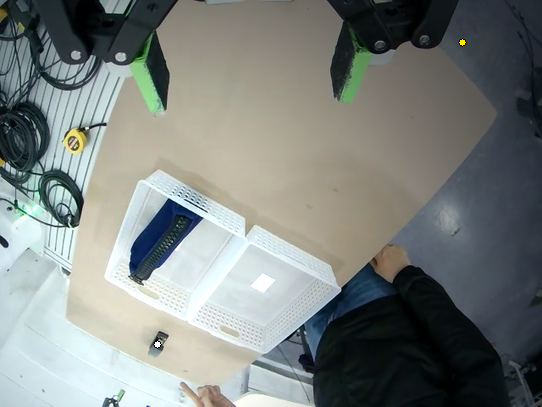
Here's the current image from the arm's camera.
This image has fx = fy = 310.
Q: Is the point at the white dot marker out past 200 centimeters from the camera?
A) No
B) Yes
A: A
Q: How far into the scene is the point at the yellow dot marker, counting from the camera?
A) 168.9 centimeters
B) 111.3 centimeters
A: B
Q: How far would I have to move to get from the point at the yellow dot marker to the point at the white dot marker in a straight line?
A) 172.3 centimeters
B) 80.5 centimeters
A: A
